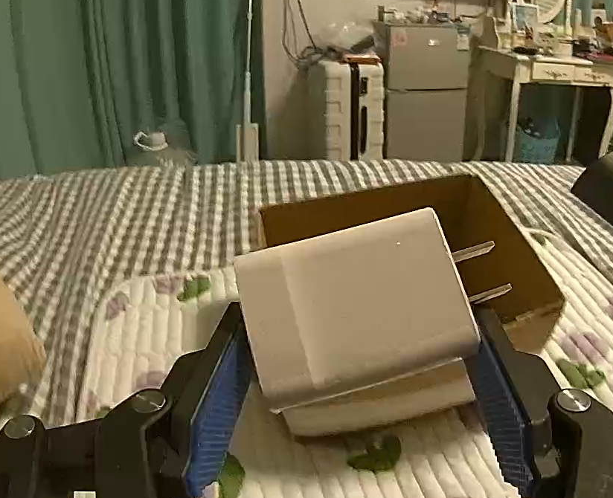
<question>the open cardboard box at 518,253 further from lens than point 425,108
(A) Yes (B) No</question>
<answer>B</answer>
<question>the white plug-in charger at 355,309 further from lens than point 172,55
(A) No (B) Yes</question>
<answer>A</answer>
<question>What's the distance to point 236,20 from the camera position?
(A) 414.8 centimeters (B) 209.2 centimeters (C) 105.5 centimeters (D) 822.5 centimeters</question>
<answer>B</answer>
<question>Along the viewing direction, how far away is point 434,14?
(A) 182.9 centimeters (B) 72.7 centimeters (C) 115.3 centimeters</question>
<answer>A</answer>
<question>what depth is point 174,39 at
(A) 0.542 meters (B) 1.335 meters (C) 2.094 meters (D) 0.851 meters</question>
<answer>C</answer>
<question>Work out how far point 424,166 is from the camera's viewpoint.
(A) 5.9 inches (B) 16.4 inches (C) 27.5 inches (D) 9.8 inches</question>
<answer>C</answer>
